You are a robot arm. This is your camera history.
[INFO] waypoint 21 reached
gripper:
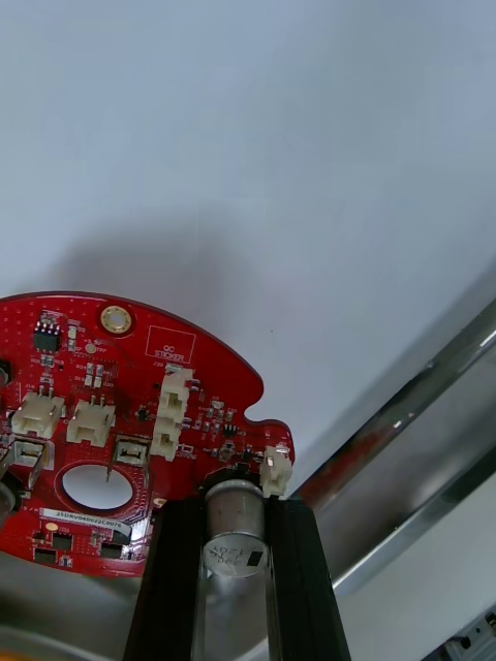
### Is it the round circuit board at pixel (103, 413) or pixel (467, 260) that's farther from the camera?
pixel (467, 260)

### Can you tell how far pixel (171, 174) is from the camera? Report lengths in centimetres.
10.5

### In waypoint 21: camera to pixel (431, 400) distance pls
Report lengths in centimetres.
13.6

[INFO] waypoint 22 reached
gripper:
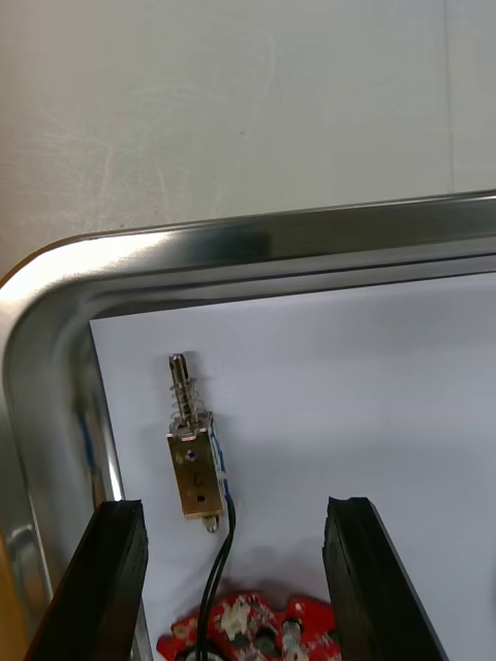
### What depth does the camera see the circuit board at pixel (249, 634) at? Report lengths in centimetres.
13.9

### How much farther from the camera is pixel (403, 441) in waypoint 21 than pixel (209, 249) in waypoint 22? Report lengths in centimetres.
3.4

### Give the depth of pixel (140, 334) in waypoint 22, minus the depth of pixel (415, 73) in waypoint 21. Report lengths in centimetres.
3.0

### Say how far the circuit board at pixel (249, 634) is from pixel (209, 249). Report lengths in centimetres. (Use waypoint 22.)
13.3

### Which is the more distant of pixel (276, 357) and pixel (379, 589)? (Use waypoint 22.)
pixel (276, 357)

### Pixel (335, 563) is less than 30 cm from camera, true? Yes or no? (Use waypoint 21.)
yes

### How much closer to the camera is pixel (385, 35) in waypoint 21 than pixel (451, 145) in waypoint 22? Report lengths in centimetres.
3.1

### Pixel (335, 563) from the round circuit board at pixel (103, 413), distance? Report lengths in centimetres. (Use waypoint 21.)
9.4

